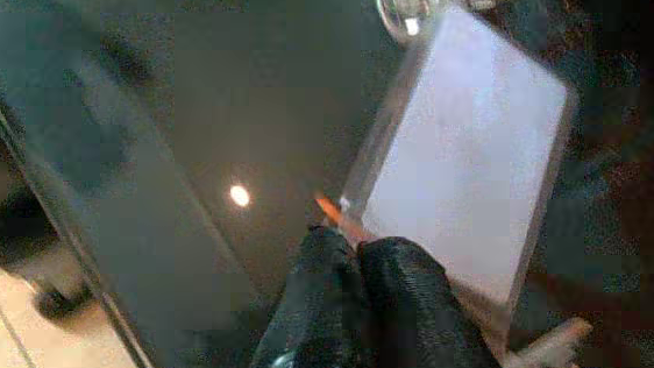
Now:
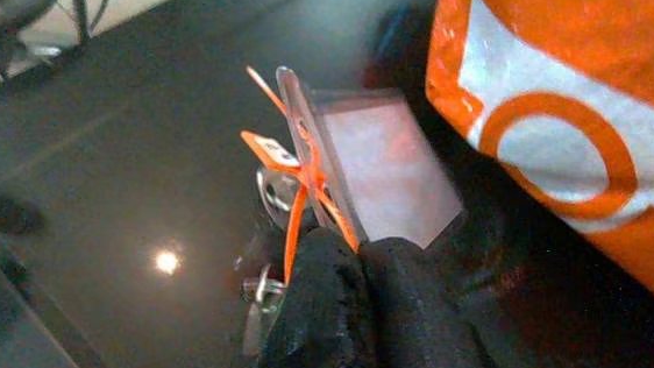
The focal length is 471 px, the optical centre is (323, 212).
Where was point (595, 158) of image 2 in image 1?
out of view
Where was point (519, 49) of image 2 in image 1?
out of view
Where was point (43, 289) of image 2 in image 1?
[135, 52]
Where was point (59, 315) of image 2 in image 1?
[149, 78]
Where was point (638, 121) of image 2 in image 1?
out of view
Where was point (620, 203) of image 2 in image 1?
out of view
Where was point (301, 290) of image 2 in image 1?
on the gripper
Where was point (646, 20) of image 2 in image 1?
out of view
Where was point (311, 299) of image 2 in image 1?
on the gripper
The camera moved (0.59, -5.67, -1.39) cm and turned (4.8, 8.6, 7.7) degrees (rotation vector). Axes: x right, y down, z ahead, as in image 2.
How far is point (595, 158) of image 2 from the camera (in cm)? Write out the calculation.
Match in image 1: out of view, so can't triangulate
Estimated depth ≈ 16.4 cm
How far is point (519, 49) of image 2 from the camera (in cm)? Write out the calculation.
Match in image 1: out of view, so can't triangulate
Estimated depth ≈ 16.8 cm
